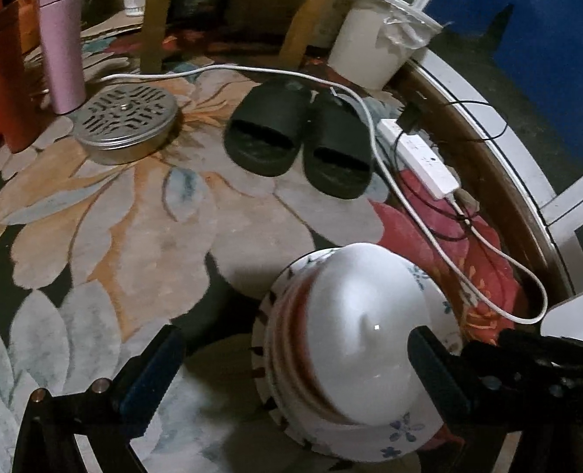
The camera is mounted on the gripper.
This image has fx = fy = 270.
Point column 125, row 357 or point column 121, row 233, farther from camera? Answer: point column 121, row 233
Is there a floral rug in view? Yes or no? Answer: Yes.
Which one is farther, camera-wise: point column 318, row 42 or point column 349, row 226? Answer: point column 318, row 42
